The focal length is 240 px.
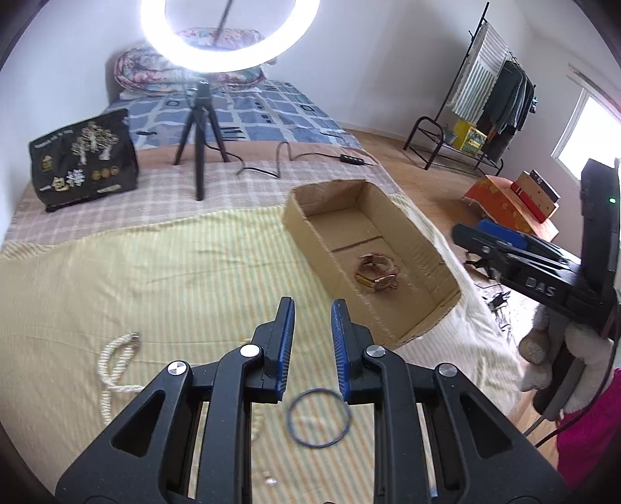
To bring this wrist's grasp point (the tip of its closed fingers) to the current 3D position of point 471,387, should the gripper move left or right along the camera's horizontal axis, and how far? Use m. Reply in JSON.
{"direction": "right", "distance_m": 0.051}

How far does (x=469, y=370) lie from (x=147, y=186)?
638 mm

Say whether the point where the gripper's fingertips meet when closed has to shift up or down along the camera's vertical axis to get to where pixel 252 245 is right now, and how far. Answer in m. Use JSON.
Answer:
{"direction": "up", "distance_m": 0.034}

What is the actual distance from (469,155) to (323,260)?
92.18 inches

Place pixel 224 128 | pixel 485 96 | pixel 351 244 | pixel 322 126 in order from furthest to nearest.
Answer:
pixel 485 96 → pixel 322 126 → pixel 224 128 → pixel 351 244

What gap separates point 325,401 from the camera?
219 millimetres

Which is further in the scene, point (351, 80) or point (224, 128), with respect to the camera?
point (351, 80)

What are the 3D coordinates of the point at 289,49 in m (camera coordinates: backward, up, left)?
(-1.171, 1.276, 0.142)

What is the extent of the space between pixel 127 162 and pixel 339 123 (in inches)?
69.25

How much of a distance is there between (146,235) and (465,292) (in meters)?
0.559

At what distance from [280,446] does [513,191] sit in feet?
6.726

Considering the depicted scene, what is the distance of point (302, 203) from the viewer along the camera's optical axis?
372 millimetres

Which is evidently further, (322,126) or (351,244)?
(322,126)

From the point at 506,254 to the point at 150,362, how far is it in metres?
0.338

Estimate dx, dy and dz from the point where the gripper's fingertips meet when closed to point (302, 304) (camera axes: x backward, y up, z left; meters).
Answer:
(-0.163, -0.040, 0.011)

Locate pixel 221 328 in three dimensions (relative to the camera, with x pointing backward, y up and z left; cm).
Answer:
(-24.4, -9.4, 10.1)

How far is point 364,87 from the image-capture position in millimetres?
1547

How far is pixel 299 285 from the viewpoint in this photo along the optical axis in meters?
0.310

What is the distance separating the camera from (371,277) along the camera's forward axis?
0.346 m

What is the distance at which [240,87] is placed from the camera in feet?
2.975

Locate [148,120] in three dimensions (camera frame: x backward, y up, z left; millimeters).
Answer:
(-557, 398, 524)

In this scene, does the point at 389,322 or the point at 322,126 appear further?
the point at 322,126

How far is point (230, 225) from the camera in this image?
1.135 feet

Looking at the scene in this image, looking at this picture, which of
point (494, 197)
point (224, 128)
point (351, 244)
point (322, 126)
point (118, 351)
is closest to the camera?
point (118, 351)

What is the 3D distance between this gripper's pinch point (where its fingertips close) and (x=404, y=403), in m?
0.083

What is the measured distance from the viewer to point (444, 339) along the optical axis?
306 millimetres

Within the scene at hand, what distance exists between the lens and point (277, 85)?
117.7cm
